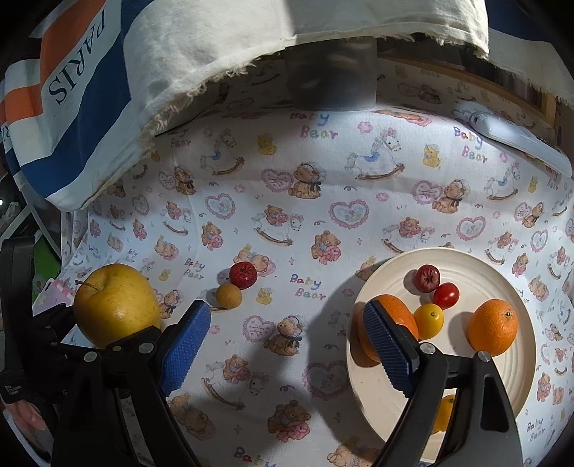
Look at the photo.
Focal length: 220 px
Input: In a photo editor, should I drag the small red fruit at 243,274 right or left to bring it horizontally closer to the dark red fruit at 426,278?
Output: Right.
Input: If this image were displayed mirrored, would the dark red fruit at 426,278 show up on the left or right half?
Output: Left.
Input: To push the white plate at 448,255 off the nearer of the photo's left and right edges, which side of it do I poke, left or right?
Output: Left.
